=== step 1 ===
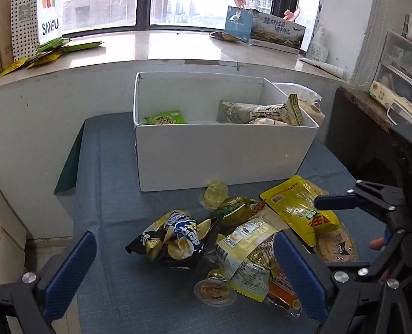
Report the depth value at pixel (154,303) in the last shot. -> 204 millimetres.
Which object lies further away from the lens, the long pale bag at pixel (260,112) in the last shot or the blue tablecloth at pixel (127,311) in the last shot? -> The long pale bag.
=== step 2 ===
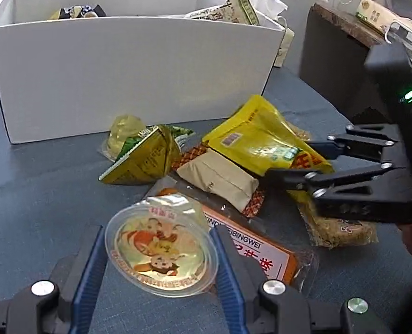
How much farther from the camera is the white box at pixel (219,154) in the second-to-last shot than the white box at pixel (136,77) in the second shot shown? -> 58 millimetres.
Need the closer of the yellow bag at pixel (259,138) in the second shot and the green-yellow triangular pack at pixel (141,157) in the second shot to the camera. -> The green-yellow triangular pack.
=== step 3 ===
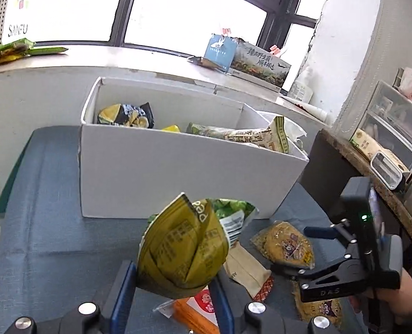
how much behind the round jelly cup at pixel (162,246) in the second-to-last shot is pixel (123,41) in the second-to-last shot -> 106 millimetres.
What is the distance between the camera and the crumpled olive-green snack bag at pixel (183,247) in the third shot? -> 82 millimetres.
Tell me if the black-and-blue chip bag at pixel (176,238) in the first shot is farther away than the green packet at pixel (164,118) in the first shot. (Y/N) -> N.
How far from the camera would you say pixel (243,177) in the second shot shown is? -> 256 millimetres.
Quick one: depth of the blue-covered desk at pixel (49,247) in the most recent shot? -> 179 millimetres.
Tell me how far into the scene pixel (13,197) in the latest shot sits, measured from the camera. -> 210 millimetres.
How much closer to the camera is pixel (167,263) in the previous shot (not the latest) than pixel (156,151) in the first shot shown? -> 162 millimetres.
